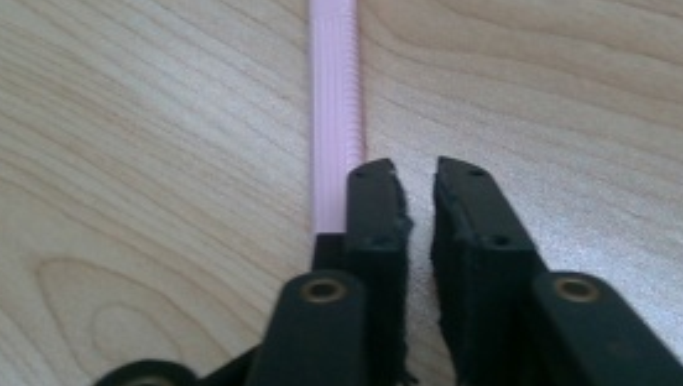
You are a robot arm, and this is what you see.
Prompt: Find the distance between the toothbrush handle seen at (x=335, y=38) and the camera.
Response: roughly 138mm

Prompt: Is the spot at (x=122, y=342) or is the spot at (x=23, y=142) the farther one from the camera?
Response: the spot at (x=23, y=142)

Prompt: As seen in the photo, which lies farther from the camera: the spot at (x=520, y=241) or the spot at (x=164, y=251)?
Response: the spot at (x=164, y=251)

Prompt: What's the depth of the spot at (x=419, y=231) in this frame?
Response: roughly 102mm

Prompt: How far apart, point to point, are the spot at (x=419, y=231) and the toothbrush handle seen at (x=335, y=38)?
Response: roughly 62mm

